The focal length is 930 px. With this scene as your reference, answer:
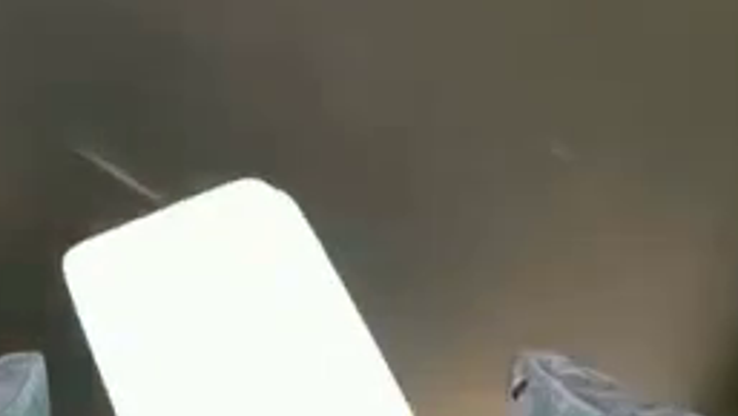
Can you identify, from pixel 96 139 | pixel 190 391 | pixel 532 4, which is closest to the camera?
pixel 190 391

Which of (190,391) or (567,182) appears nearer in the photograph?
(190,391)

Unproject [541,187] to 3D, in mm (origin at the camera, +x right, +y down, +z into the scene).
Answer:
(27, -3, 162)

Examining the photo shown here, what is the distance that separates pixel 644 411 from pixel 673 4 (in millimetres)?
94

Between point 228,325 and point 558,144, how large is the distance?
2.71 inches

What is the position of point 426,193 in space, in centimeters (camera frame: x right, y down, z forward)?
(0.9, -0.2, 15.5)

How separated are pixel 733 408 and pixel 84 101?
0.125 m

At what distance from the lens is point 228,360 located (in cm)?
11.8

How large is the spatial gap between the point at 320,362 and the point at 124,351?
2.5cm

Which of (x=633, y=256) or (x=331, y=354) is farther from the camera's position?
(x=633, y=256)

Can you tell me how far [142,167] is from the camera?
139 mm

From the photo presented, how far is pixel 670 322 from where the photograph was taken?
6.78 inches

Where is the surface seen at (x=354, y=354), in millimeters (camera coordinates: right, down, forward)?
(-2, 19, 122)

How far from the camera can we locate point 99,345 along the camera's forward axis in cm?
11.7

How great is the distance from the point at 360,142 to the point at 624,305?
0.055 m

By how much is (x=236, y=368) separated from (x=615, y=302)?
7.7 centimetres

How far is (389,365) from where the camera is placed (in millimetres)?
155

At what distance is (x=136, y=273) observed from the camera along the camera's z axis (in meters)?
0.123

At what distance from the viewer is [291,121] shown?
14.6 centimetres

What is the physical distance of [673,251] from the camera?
0.171 metres

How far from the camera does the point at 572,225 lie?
0.539ft

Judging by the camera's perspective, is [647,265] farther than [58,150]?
Yes

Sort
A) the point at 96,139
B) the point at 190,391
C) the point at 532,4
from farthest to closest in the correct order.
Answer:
the point at 532,4
the point at 96,139
the point at 190,391
